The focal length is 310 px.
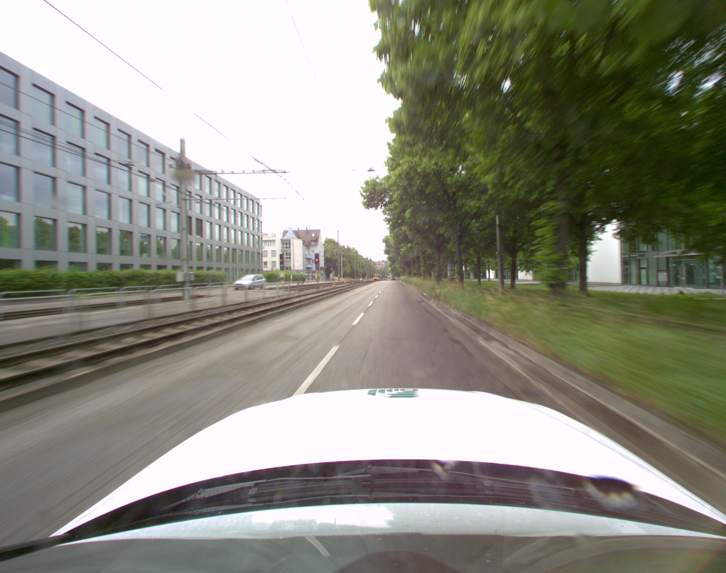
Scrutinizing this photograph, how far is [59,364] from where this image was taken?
644cm

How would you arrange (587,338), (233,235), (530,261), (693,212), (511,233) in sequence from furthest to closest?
(233,235) > (530,261) > (511,233) > (693,212) > (587,338)

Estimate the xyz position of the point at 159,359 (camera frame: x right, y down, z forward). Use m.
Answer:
(-3.76, 1.33, 6.21)

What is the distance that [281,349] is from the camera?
6818 millimetres

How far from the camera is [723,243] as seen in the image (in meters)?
13.9

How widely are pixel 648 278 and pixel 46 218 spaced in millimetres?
62255

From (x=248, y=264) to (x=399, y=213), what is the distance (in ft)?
167

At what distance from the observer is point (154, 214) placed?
38.9 metres

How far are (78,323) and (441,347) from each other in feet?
36.6

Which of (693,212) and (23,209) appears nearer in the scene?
(693,212)

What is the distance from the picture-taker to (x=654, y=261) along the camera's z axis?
115 ft

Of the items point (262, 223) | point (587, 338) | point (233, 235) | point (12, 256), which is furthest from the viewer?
point (262, 223)

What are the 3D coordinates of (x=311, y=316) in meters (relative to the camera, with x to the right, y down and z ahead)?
(-1.90, 1.10, 12.00)

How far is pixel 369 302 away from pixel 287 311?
5.78 metres

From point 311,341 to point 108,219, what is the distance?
36.7 metres

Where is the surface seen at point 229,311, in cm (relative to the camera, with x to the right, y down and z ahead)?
(-587, 106, 1450)

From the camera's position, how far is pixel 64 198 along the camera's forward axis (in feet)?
94.9

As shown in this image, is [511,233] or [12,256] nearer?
[511,233]

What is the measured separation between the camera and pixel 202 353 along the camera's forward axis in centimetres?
655

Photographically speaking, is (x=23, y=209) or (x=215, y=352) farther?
(x=23, y=209)

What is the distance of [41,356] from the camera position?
6.72 meters

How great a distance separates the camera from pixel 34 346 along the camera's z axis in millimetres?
7497

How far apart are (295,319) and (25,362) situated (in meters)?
6.18
